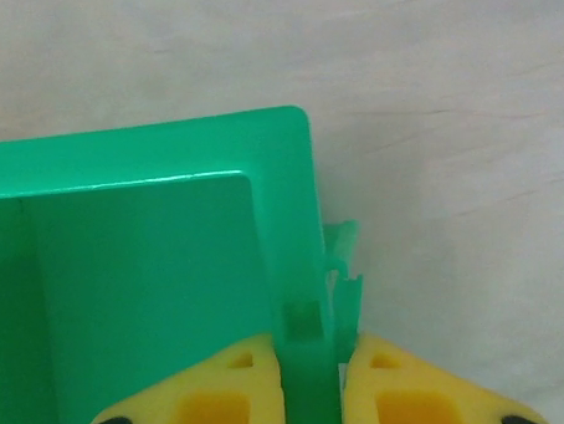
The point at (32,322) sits 170 mm from the camera.
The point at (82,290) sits 173 mm from the camera.
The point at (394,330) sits 163 mm from the camera.
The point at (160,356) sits 171 mm from the camera.
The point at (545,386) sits 156 mm from the camera.
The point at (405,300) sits 161 mm from the camera.
